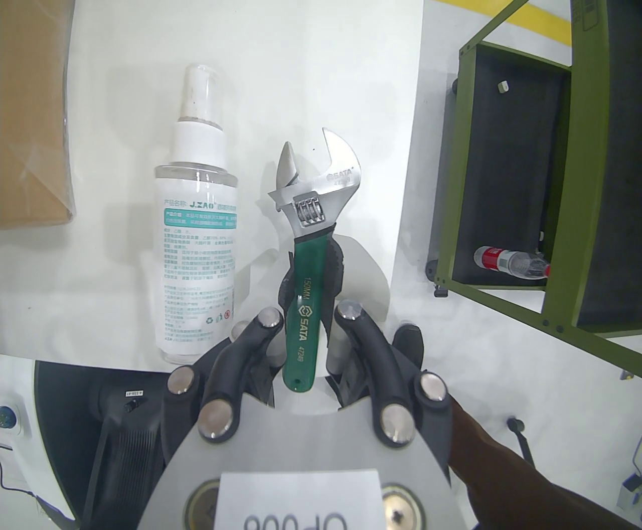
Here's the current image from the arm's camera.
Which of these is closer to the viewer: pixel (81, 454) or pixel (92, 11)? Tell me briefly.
Pixel (92, 11).
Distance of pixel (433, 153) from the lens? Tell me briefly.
It's 0.767m away.
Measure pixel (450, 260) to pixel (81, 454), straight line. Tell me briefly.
About 1.017m apart.
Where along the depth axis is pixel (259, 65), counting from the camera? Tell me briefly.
It's about 0.134m away.
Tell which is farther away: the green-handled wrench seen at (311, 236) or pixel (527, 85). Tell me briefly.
It's pixel (527, 85).
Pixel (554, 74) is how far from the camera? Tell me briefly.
I'd estimate 0.660m.
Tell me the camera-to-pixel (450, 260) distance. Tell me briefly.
Approximately 0.672m.
